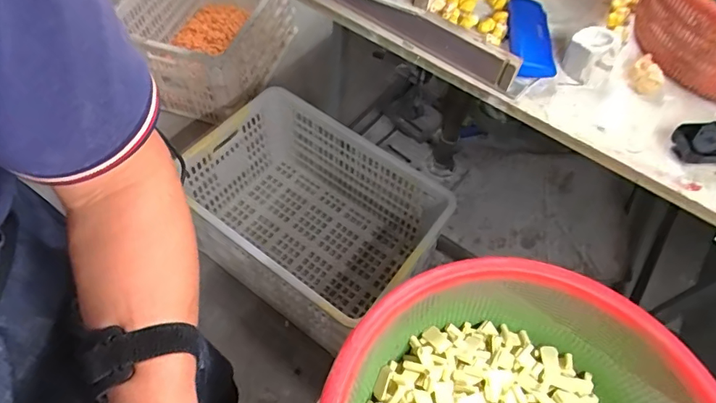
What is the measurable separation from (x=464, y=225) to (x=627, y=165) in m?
0.91

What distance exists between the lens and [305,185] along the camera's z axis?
1460 millimetres

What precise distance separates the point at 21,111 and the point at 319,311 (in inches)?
32.90

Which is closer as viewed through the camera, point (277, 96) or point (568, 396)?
point (568, 396)

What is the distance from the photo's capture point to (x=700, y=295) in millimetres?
887

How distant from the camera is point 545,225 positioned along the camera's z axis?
138.6 centimetres

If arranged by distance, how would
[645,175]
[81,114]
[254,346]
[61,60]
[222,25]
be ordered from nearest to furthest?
[61,60] → [81,114] → [645,175] → [254,346] → [222,25]

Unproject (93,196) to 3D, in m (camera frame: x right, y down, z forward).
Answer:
(-0.179, -0.003, 0.314)

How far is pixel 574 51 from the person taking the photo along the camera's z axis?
1.957 ft

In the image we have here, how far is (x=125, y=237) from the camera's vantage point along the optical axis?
30.6 centimetres

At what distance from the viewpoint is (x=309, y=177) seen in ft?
4.80

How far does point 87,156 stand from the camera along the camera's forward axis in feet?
0.88

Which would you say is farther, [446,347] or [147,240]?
[446,347]

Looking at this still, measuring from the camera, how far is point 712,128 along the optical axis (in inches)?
21.52

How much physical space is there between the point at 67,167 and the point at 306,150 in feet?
3.73

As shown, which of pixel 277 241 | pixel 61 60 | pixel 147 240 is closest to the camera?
pixel 61 60

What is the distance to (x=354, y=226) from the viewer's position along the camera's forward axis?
1388mm

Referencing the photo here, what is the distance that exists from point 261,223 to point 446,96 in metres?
0.65

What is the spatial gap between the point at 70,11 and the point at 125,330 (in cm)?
18.8

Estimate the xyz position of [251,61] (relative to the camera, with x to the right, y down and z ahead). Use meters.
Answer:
(-0.346, -0.457, 1.510)

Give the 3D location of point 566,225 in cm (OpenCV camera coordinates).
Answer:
(61.1, 6.9, 136.0)

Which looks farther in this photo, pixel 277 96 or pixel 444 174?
pixel 444 174

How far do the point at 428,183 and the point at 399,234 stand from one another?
0.885 feet
